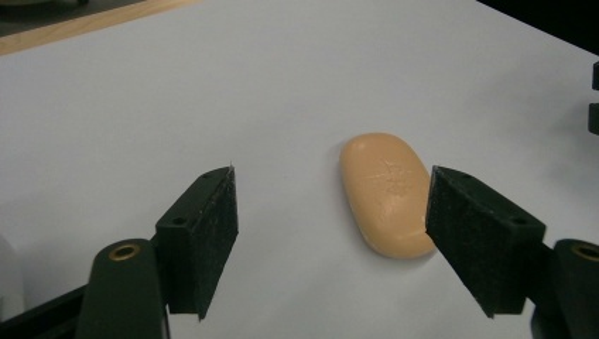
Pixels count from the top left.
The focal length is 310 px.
is the camera less than 15 centimeters away from the spot at x=451, y=126
Return JSON. -> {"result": false}
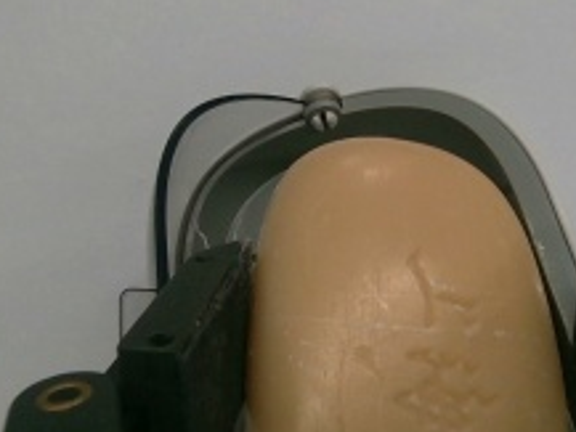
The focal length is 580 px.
is the camera less than 60 centimeters away from the spot at x=147, y=9
Return JSON. -> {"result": true}
